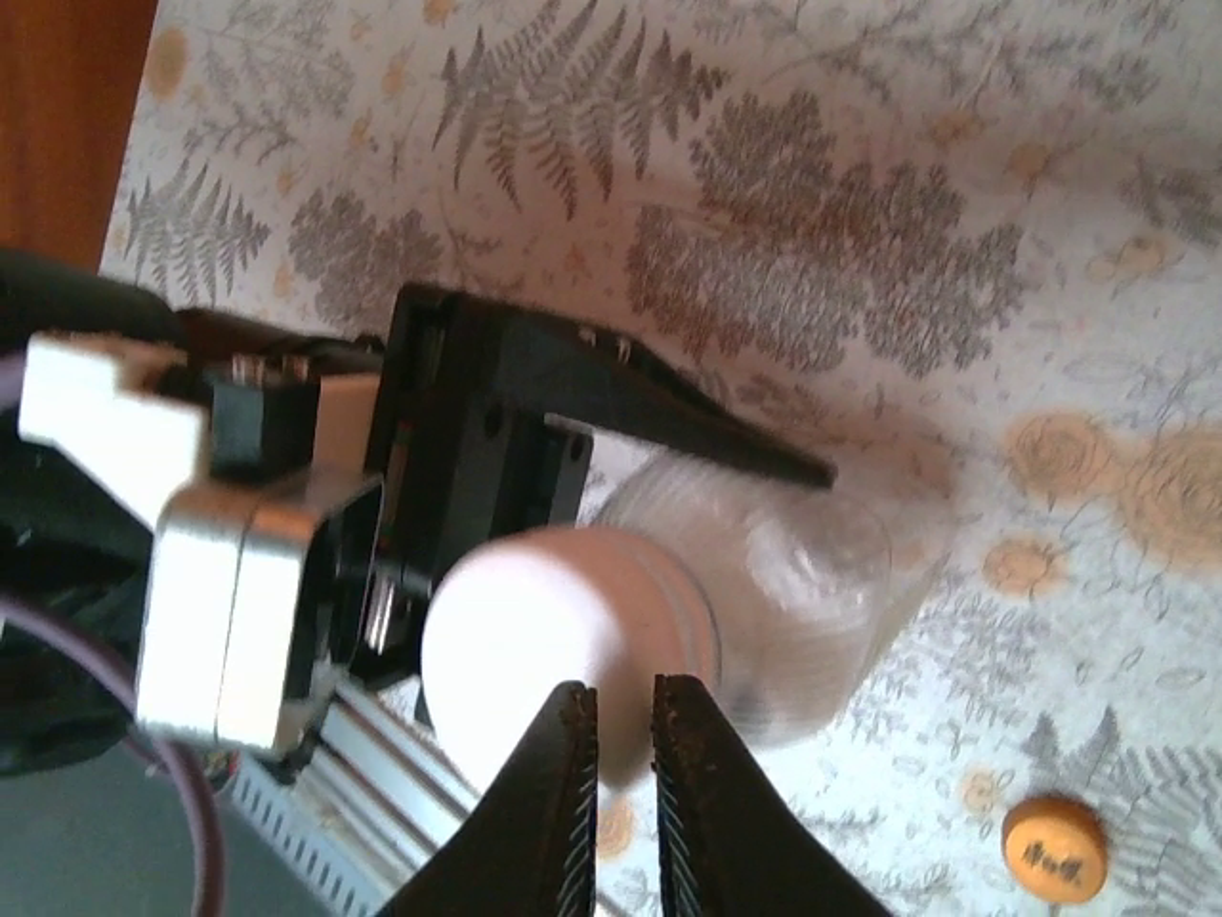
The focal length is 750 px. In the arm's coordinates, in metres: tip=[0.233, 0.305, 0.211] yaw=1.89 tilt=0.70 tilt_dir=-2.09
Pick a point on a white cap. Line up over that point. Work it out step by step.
White cap: at (545, 640)
Going straight down, the gripper lands at: (635, 711)
Offset right in the picture ≈ -0.012 m
Offset up in the picture ≈ 0.008 m
Picture right, in the arm's axes = (cos(yaw), sin(yaw)) = (cos(1.89), sin(1.89)) = (-0.314, 0.949)
Picture up, in the arm's axes = (-sin(yaw), cos(yaw)) = (-0.949, -0.314)
Move = offset right × picture right + offset up × picture up = -0.012 × (-0.314, 0.949) + 0.008 × (-0.949, -0.314) = (-0.004, -0.014) m
Goal = tip + move = (0.233, 0.305) + (-0.004, -0.014) = (0.229, 0.291) m
Length of the move = √((-0.004)² + (-0.014)²) = 0.015 m
Already lined up (within 0.02 m)? 0.015 < 0.02, so yes
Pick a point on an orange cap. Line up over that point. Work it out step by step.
Orange cap: at (1054, 847)
Going straight down, the gripper lands at: (635, 711)
Offset right in the picture ≈ 0.048 m
Offset up in the picture ≈ -0.090 m
Picture right, in the arm's axes = (cos(yaw), sin(yaw)) = (cos(1.89), sin(1.89)) = (-0.314, 0.949)
Picture up, in the arm's axes = (-sin(yaw), cos(yaw)) = (-0.949, -0.314)
Move = offset right × picture right + offset up × picture up = 0.048 × (-0.314, 0.949) + (-0.090) × (-0.949, -0.314) = (0.070, 0.074) m
Goal = tip + move = (0.233, 0.305) + (0.070, 0.074) = (0.303, 0.379) m
Length of the move = √(0.070² + 0.074²) = 0.102 m
Already lined up (within 0.02 m)? 0.102 ≥ 0.02, so no
